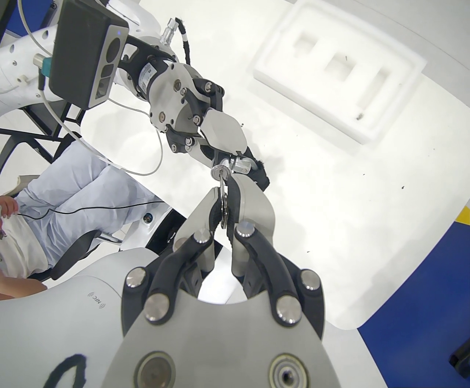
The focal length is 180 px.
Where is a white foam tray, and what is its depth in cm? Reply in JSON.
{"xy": [328, 61], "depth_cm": 35.5}
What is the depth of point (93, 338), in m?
0.26
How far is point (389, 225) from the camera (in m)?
0.38
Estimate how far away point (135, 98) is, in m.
0.49
